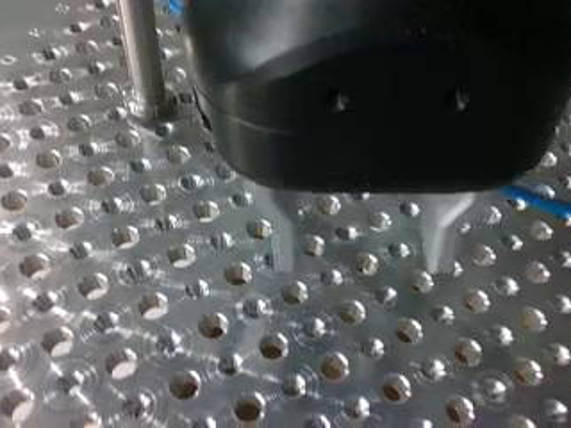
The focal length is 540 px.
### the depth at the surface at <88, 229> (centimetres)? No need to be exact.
approx. 19 cm

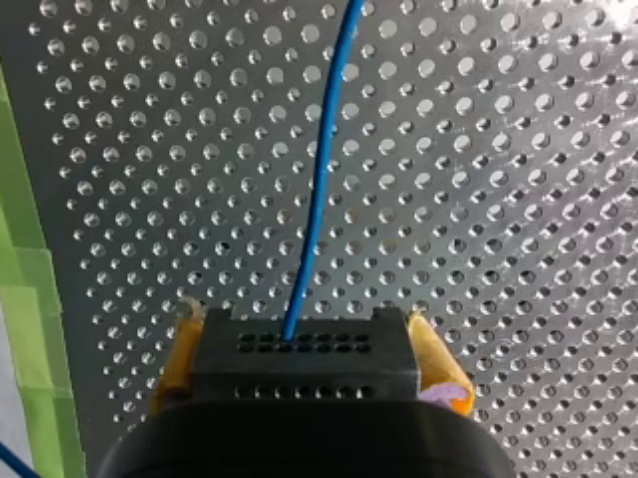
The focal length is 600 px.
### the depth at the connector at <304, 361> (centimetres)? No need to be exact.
approx. 11 cm

